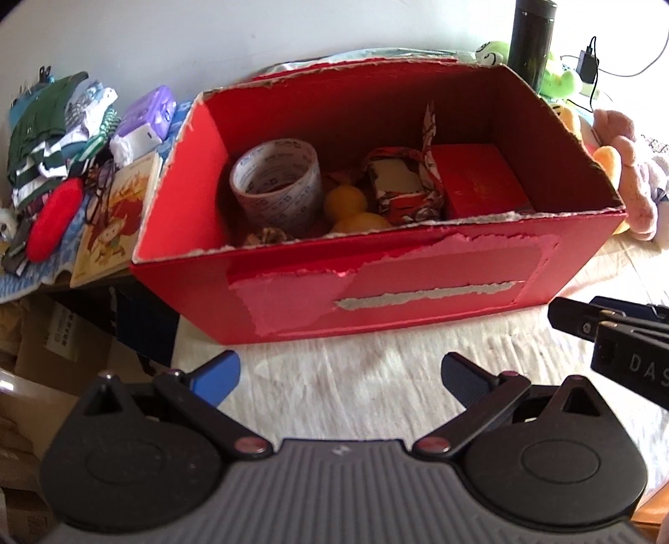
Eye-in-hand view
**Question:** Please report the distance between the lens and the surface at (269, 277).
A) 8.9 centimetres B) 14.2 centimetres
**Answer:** B)

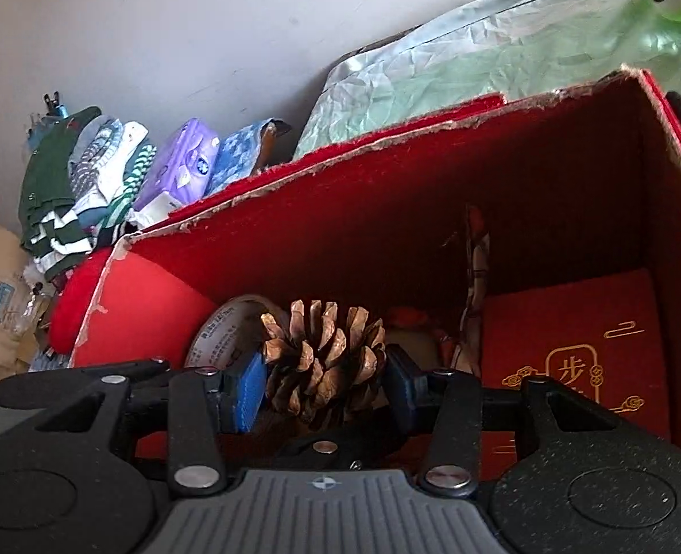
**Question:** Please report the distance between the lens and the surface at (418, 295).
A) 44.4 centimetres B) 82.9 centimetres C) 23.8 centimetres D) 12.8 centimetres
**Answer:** C)

